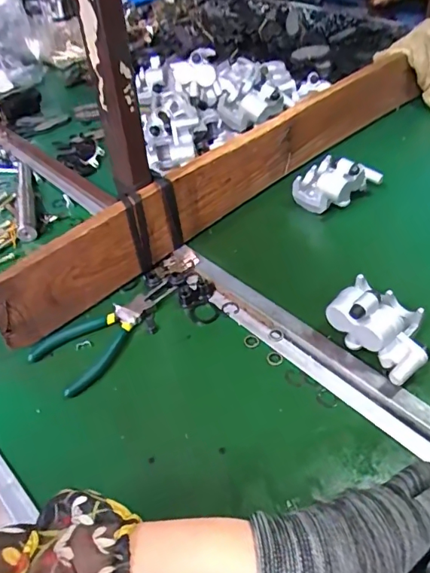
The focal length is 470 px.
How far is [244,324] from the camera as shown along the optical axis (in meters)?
0.50

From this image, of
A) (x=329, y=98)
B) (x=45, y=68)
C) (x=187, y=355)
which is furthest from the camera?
(x=45, y=68)

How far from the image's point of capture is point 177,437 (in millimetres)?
413

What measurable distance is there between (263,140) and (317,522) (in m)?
0.47

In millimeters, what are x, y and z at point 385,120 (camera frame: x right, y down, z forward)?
(285, -276, 791)

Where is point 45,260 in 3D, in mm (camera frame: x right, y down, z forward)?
(-159, -25, 442)

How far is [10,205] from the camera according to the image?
0.67 metres

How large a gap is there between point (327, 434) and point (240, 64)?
24.19 inches

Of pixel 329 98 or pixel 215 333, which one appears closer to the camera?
pixel 215 333

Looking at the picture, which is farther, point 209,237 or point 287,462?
point 209,237

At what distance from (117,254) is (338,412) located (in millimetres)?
274

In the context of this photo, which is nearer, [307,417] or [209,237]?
[307,417]

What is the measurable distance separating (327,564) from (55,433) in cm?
26.6

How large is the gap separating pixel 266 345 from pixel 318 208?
0.23m

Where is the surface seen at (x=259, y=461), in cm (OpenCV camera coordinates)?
(3.8, 14.9, 40.0)

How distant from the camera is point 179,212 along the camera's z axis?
55.0 cm

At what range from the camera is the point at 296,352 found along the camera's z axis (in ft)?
1.54

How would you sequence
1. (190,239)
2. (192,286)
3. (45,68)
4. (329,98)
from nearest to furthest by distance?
(192,286) → (190,239) → (329,98) → (45,68)

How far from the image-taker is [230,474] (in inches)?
15.41

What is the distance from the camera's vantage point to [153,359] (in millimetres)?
472

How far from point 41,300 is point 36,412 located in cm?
10.5

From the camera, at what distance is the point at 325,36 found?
1.02m

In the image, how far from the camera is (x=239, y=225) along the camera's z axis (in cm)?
61.6
